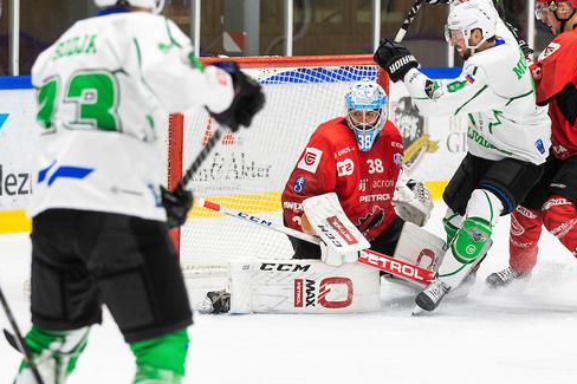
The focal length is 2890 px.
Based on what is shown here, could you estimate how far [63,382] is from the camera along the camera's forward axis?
20.3ft

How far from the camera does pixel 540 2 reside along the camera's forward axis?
35.6 ft

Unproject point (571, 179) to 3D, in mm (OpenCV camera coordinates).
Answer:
(1034, -48, 10543)

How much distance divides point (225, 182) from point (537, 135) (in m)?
1.65

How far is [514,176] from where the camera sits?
10456 millimetres

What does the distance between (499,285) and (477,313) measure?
968 mm

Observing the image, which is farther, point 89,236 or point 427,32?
point 427,32

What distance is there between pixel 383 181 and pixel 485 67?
34.3 inches

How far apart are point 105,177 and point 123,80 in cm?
19

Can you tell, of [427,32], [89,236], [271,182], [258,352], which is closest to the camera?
[89,236]

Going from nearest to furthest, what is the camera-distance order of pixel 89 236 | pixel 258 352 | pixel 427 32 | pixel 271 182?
pixel 89 236 → pixel 258 352 → pixel 271 182 → pixel 427 32

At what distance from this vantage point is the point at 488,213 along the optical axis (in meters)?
10.3

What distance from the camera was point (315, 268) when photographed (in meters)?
10.2

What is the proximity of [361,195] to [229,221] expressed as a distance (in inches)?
37.7

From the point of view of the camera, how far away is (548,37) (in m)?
22.3

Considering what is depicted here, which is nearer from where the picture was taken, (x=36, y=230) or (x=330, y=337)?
(x=36, y=230)

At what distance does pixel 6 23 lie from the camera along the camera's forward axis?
17629 millimetres

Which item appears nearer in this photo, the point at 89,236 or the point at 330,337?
the point at 89,236

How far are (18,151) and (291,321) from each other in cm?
417

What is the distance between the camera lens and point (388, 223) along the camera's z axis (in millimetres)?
10830

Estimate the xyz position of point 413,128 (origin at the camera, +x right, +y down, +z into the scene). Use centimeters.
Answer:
(72, -37, 1658)

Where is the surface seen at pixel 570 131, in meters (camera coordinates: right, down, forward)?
(1.04, -0.22, 10.69)

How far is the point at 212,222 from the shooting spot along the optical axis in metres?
11.4
